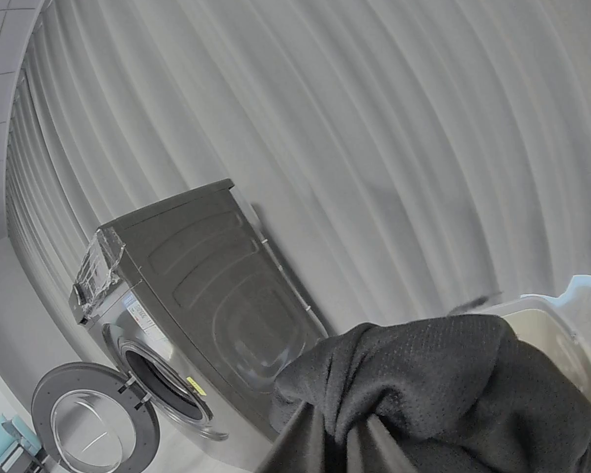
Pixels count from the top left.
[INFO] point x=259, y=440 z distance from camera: 49.3 cm
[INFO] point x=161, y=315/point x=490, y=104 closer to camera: point x=161, y=315
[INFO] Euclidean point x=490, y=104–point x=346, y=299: 80.0 cm
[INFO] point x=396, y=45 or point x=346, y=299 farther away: point x=346, y=299
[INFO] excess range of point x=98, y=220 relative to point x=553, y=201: 80.2 cm
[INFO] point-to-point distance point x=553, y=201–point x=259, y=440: 103.1 cm
